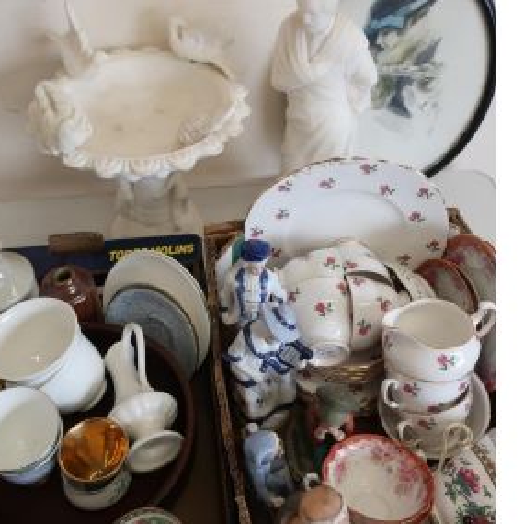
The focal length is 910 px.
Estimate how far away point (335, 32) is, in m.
0.994
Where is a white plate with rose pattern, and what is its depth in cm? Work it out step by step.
Position in the image: (352, 212)
Edges: (250, 208), (445, 214)
Apparent size = sqrt((445 - 250)^2 + (214 - 208)^2) = 195 px
Physical size: about 21.6 cm
Depth = focal length * physical size / apparent size = 910 * 21.6 / 195 = 100.8 cm
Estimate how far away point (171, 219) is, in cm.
116.1
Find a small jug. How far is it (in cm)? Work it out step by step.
Position in the image: (142, 405)
Edges: (125, 326), (159, 467)
Apparent size = sqrt((159 - 125)^2 + (467 - 326)^2) = 145 px
Physical size: about 14.4 cm
Depth = focal length * physical size / apparent size = 910 * 14.4 / 145 = 90.4 cm
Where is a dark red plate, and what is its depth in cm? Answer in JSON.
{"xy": [48, 497], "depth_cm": 90.6}
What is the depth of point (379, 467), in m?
0.889
